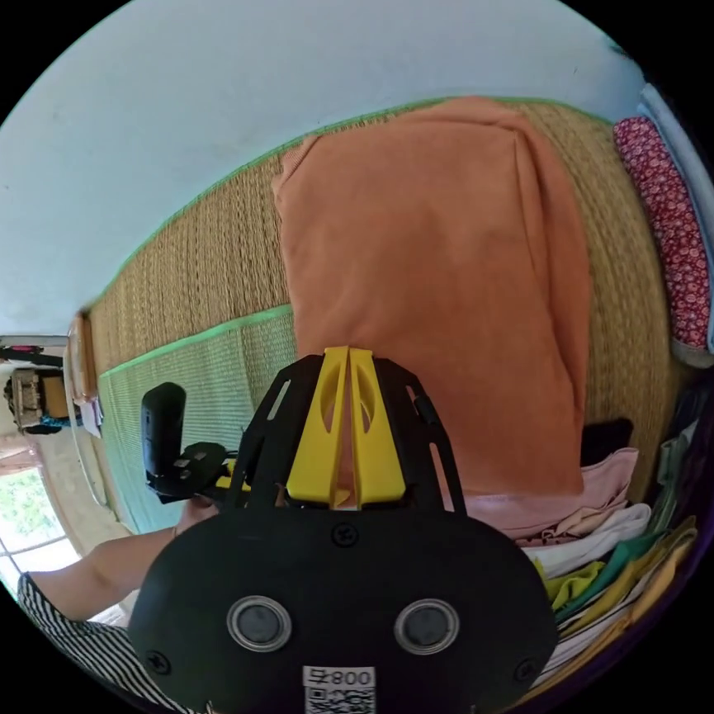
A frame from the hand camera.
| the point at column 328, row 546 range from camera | 4 cm. |
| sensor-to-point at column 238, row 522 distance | 4 cm. |
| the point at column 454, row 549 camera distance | 4 cm. |
